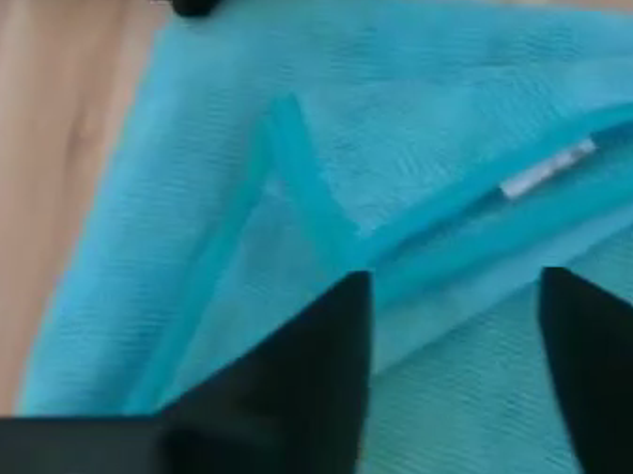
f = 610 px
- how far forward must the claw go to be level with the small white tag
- about 36 millimeters
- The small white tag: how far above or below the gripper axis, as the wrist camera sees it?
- 12 millimeters up
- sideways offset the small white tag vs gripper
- 24 millimeters right
